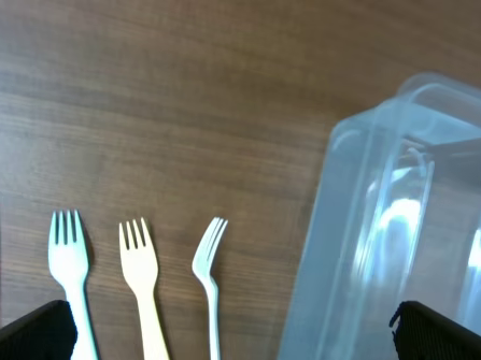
Along the approach axis, how far is the fork at x=137, y=253 ahead of the jaws? Use a full sentence.

Moving straight along its axis, the tool tip reaches the level of the fork at x=137, y=253 after 14.9 cm.

Check: the fork at x=137, y=253 lies to the left of the end effector?

yes

